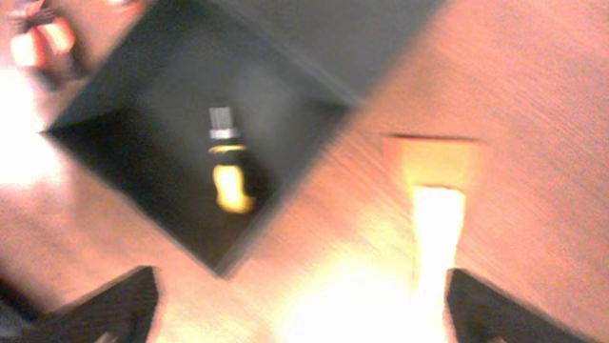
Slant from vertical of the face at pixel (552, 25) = 90 deg
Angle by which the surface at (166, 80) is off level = 3 deg
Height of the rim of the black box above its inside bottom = 7.4 cm
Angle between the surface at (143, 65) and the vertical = 4 deg
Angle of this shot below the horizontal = 87 deg
